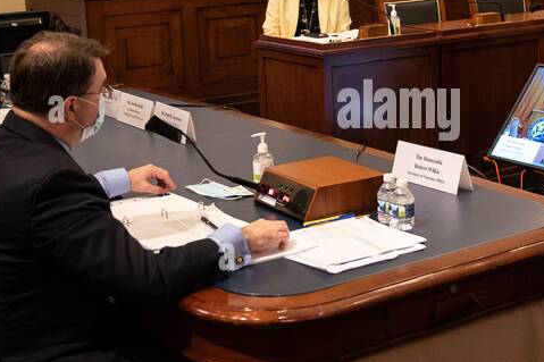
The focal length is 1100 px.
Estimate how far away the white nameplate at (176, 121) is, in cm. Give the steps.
Edge pixels: (158, 101), (194, 140)
Real span ≈ 15.8 cm
Span in the image = √((194 - 158)² + (140 - 101)²) = 53 px
Depth = focal length × real span / span in the image = 1100 × 15.8 / 53 = 327.9 cm
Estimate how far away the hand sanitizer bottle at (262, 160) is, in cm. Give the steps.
Edge pixels: (259, 132), (258, 182)
Real span ≈ 13.8 cm
Span in the image = √((259 - 258)² + (182 - 132)²) = 50 px
Depth = focal length × real span / span in the image = 1100 × 13.8 / 50 = 303.6 cm
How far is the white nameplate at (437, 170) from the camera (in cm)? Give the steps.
Edge pixels: (392, 161), (472, 179)
Real span ≈ 20.7 cm
Span in the image = √((472 - 392)² + (179 - 161)²) = 82 px
Depth = focal length × real span / span in the image = 1100 × 20.7 / 82 = 277.7 cm
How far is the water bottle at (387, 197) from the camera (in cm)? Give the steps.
Edge pixels: (389, 173), (385, 225)
Real span ≈ 12.4 cm
Span in the image = √((389 - 385)² + (225 - 173)²) = 52 px
Depth = focal length × real span / span in the image = 1100 × 12.4 / 52 = 262.3 cm
